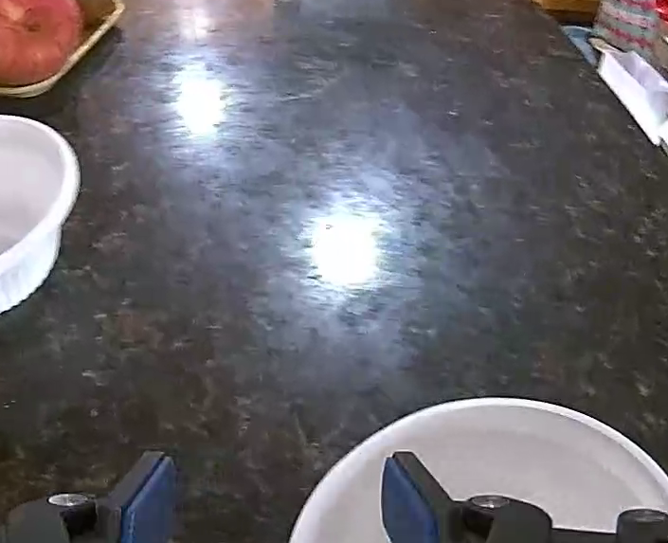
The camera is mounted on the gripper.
From the lens, the spot at (184, 87) is about 45.8 centimeters away.
The 3D distance between the spot at (542, 214) and the spot at (157, 60) comes to 28.6 centimeters.
The nearer to the camera, of the spot at (231, 403) and the spot at (466, 81), is the spot at (231, 403).
The real-world distance between the spot at (184, 87) and the spot at (181, 212) is approximately 12.8 centimeters.
The distance from the camera to the spot at (181, 212) comes out to 37.2 centimeters.
